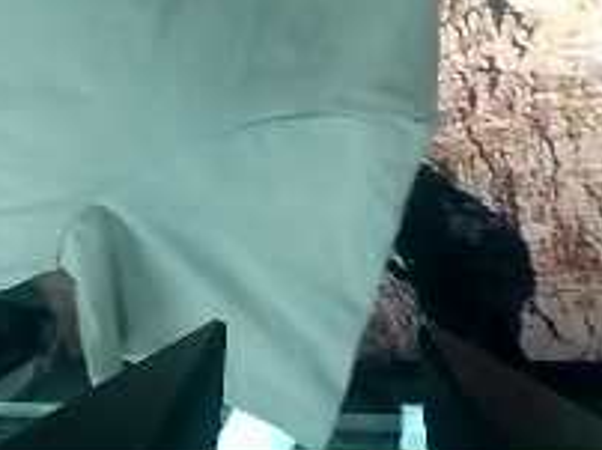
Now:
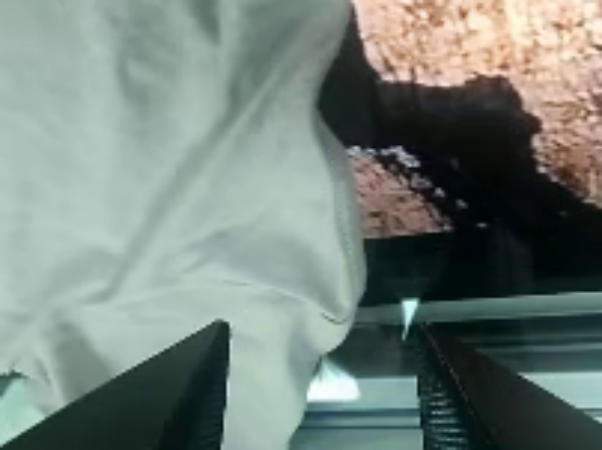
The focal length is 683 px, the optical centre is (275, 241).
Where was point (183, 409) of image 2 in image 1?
on the gripper
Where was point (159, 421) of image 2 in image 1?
on the gripper
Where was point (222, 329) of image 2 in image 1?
on the gripper
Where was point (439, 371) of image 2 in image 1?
on the gripper
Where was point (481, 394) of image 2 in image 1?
on the gripper
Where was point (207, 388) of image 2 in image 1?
on the gripper
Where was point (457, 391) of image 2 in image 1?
on the gripper
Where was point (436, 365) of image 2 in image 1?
on the gripper
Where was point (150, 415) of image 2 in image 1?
on the gripper
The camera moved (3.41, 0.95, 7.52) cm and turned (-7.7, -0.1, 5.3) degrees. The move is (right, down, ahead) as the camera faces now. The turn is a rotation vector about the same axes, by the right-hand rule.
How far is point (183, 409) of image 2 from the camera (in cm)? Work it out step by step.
In image 1: it moves with the camera, so can't triangulate
Estimated depth: about 12.8 cm
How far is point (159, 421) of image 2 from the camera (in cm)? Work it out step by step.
In image 1: it moves with the camera, so can't triangulate
Estimated depth: about 11.6 cm
